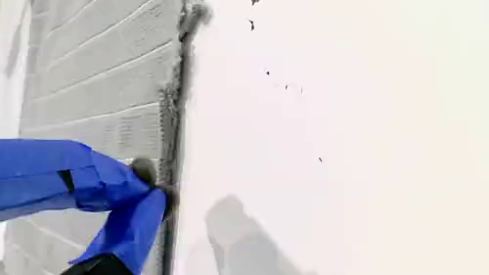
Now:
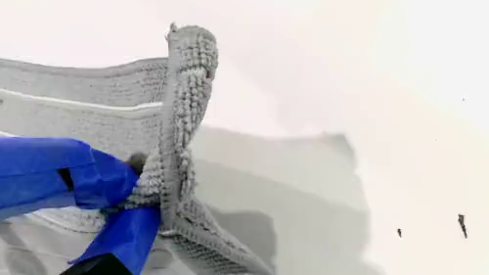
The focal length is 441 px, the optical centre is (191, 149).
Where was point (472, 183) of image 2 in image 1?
out of view
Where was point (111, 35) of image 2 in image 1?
out of view
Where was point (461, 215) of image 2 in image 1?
out of view
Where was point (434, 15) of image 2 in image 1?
out of view
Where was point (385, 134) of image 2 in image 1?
out of view
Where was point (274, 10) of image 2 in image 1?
out of view
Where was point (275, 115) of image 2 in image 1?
out of view
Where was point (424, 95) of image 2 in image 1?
out of view
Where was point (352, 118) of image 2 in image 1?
out of view
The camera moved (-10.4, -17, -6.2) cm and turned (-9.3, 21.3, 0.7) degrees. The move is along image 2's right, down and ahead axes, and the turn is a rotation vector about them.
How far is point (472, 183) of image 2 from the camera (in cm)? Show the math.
In image 1: out of view, so can't triangulate
Estimated depth ≈ 17.2 cm
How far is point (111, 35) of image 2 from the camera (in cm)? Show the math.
In image 1: out of view, so can't triangulate
Estimated depth ≈ 27.9 cm
